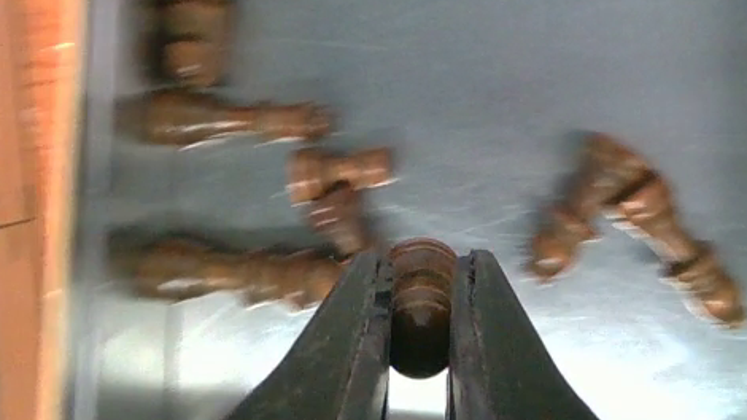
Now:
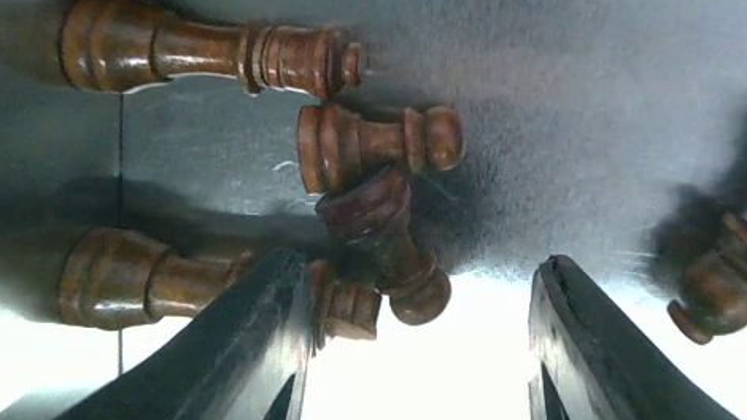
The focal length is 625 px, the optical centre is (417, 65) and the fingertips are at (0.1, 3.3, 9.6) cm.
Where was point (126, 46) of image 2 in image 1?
[190, 117]
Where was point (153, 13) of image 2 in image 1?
[205, 98]
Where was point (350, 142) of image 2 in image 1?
[326, 168]
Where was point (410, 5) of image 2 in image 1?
[356, 88]
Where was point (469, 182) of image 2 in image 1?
[397, 194]
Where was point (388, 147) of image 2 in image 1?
[348, 171]
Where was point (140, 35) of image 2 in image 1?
[199, 111]
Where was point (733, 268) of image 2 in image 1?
[554, 230]
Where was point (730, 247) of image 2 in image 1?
[552, 219]
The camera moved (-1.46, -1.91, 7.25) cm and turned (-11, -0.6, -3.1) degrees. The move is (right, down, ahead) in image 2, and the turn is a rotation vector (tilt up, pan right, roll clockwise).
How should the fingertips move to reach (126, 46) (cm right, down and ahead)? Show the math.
Match in image 1: (190, 117)
Lens distortion: small
Corrected for the turn = (190, 117) rotated by (11, 0.6, 3.1) degrees = (197, -16)
Shift in x = 197 - 126 = 71 px
Pixels from centre = 197 - 417 = -220 px
Depth = (focal length × move right - pixels from centre × move ahead) / shift = (625 × (-1.46) - (-220) × 7.25) / 71 = (-912.5 - (-1595)) / 71 = 682.5 / 71 = 9.6 cm
Right of the camera = (x - centre x) × depth / focal length = (126 - 417) × 9.6 / 625 = -4.5 cm
Down from the camera = (y - centre y) × depth / focal length = (46 - 65) × 9.6 / 625 = -0.3 cm
From the fingertips = (right, down, depth) - fingertips = (-4.5, -0.3, 9.6) - (0.1, 3.3, 9.6) = (-4.6, -3.6, 0.0) cm
Would the fingertips close on that exact spot? no
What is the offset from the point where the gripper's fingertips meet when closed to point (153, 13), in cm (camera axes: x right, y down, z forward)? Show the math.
Match in image 1: (205, 98)
Lens distortion: small
Corrected for the turn = (205, 98) rotated by (11, 0.6, 3.1) degrees = (212, -34)
Shift in x = 212 - 153 = 59 px
Pixels from centre = 212 - 417 = -205 px
Depth = (focal length × move right - pixels from centre × move ahead) / shift = (625 × (-1.46) - (-205) × 7.25) / 59 = (-912.5 - (-1486.25)) / 59 = 573.75 / 59 = 9.7 cm
Right of the camera = (x - centre x) × depth / focal length = (153 - 417) × 9.7 / 625 = -4.1 cm
Down from the camera = (y - centre y) × depth / focal length = (13 - 65) × 9.7 / 625 = -0.8 cm
From the fingertips = (right, down, depth) - fingertips = (-4.1, -0.8, 9.7) - (0.1, 3.3, 9.6) = (-4.2, -4.1, 0.1) cm
Would the fingertips close on that exact spot? no
